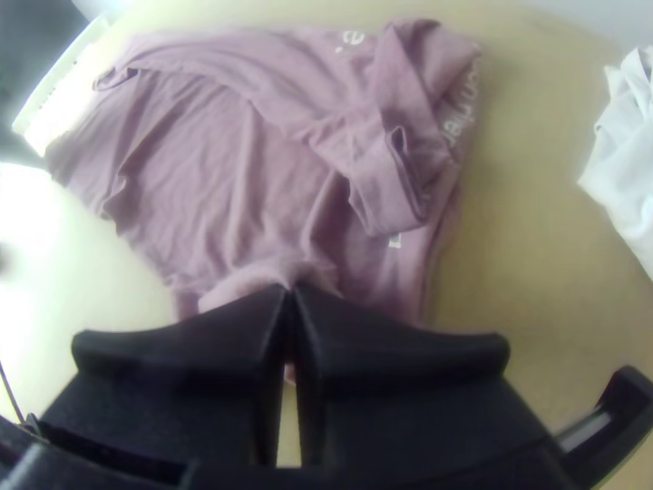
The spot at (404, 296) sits 17.7 cm from the camera.
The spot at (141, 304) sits 21.6 cm from the camera.
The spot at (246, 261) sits 20.8 cm from the camera.
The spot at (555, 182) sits 17.6 cm from the camera.
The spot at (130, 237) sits 23.9 cm from the camera.
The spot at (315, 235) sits 20.1 cm from the camera.
